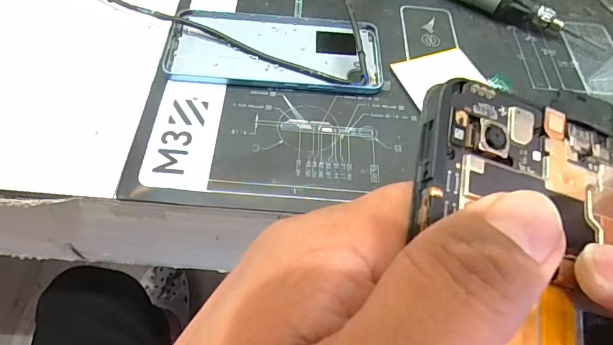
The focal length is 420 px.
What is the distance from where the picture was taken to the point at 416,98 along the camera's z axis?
0.32 meters

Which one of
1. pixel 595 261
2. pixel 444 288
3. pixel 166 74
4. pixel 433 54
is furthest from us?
pixel 433 54

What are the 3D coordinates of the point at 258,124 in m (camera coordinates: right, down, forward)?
(-0.034, -0.034, 0.297)

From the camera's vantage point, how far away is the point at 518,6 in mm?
362

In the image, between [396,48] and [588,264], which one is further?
[396,48]

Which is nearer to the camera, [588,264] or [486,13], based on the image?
[588,264]

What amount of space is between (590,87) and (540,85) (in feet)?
0.15

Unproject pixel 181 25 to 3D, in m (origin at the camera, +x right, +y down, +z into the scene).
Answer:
(-0.101, -0.119, 0.341)

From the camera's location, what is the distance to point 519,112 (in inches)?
4.36

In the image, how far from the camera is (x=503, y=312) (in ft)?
0.23

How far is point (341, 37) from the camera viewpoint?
35.3cm

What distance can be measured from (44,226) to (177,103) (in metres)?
0.13

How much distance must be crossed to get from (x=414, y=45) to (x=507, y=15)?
0.300ft

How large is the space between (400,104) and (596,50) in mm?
194

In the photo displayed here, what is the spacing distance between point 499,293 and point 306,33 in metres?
0.31

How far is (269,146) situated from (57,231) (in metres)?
0.17

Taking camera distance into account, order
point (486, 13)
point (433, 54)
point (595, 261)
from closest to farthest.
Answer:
point (595, 261) < point (433, 54) < point (486, 13)

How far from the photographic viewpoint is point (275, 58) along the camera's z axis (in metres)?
0.33

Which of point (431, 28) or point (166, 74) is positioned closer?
point (166, 74)

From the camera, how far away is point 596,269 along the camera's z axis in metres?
0.10

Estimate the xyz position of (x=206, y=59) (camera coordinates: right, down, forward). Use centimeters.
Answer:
(-7.7, -8.7, 32.5)

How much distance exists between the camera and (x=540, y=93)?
0.34m

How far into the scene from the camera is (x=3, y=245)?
33.6cm
